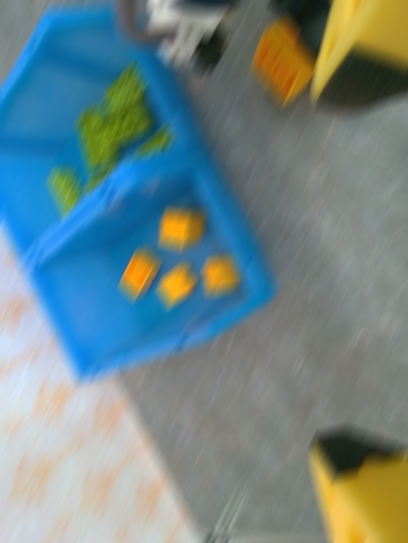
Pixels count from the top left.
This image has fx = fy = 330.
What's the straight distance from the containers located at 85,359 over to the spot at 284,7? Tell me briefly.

Just about 0.374 m.

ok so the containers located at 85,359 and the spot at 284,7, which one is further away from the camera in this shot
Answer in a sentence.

The containers located at 85,359 are the farther one.

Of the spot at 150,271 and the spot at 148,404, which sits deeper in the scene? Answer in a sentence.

The spot at 148,404 is farther.

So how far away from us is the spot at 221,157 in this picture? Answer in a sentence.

It's roughly 0.350 m from the lens.

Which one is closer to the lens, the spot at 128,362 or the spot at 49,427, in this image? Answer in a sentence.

The spot at 128,362 is nearer the lens.

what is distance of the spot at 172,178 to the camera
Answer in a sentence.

It's about 0.304 m away.

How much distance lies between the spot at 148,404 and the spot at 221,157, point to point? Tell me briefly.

Roughly 0.374 m.

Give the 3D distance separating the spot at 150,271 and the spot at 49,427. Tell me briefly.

Looks like 0.261 m.

